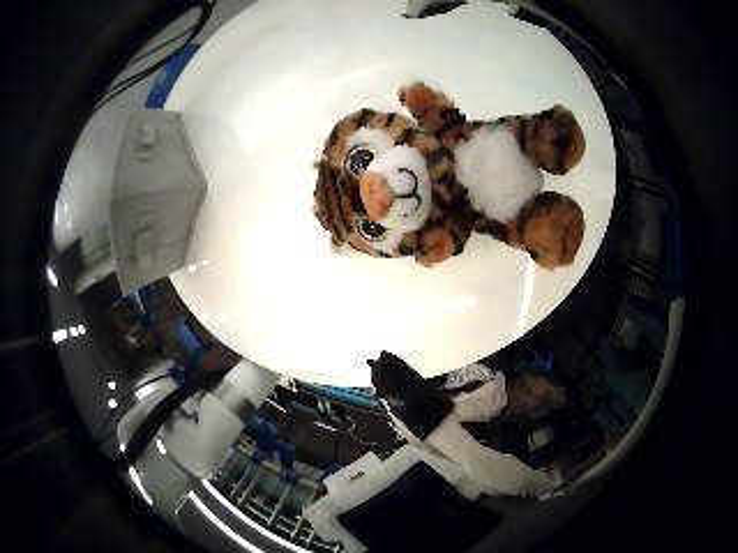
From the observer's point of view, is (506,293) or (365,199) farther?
(506,293)

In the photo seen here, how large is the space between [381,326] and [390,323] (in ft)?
0.035

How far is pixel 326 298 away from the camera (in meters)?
0.187

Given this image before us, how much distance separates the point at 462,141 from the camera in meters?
0.071

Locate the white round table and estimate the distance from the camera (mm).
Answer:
[344,312], 187 mm

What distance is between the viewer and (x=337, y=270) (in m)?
0.172

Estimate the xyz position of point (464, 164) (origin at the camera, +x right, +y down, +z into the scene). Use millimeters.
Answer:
(50, -56, 73)

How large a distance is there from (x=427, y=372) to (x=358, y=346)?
0.091 meters

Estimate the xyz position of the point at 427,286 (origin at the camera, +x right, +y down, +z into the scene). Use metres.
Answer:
(0.056, 0.013, 0.155)

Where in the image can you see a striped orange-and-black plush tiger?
[443, 173]

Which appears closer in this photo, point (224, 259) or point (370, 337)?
point (370, 337)

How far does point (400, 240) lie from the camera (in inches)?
3.93

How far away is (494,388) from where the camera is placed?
2.210 ft

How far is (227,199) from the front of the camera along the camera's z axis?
17.9 centimetres

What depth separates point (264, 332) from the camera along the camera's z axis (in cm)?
24.0

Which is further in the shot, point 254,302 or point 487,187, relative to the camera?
point 254,302

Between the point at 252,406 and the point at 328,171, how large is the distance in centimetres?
40.0

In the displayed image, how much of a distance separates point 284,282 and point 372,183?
6.68 inches

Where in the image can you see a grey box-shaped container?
(155, 197)

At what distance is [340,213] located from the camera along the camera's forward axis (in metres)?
0.097
